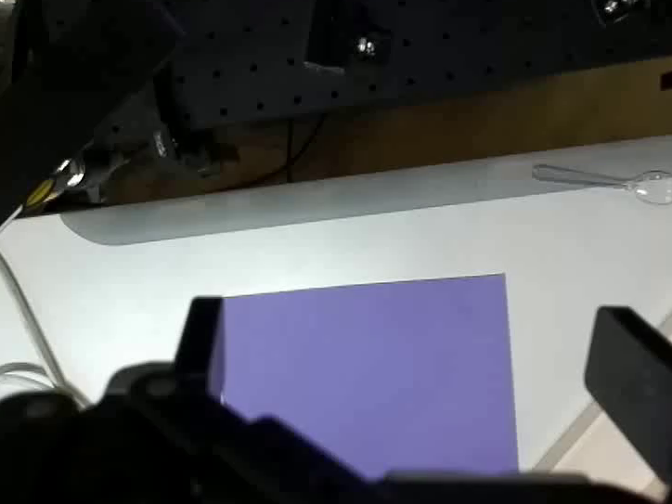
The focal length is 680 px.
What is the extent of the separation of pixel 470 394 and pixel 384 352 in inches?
3.33

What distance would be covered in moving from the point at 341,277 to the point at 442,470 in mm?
202

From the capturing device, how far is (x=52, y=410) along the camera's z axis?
0.341 ft

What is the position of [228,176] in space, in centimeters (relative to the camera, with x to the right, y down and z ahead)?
(-9.7, -6.8, 60.7)

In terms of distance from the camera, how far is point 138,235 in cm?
57.8

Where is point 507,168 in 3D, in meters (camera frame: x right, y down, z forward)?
(0.137, -0.067, 0.561)

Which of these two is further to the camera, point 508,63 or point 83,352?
point 83,352

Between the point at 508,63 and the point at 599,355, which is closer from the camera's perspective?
the point at 599,355

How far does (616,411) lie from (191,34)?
1.447ft

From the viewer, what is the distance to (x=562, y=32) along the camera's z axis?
498 millimetres

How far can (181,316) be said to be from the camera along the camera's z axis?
0.596m

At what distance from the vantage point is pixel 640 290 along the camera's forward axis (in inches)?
23.22

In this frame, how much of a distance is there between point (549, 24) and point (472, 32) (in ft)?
0.175

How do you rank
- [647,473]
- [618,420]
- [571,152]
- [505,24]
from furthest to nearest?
[647,473], [571,152], [505,24], [618,420]

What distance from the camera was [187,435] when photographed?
10.0 centimetres

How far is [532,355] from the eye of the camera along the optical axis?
0.607m

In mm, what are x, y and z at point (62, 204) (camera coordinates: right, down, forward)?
(-242, -42, 585)

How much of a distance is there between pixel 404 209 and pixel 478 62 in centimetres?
13.0

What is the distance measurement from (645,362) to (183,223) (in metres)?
0.477

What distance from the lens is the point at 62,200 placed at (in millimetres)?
583

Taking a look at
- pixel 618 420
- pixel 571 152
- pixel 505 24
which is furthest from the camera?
pixel 571 152

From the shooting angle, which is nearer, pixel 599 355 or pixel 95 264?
pixel 599 355

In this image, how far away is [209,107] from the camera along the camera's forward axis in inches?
20.22
